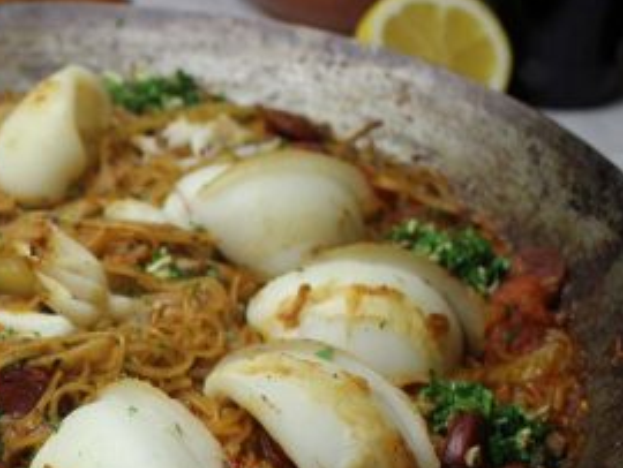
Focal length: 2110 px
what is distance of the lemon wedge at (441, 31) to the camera 81.8 centimetres
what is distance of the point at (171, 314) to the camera 64.2 centimetres
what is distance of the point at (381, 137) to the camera 75.5 centimetres
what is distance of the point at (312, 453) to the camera 56.0 centimetres
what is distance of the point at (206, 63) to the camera 79.0 centimetres
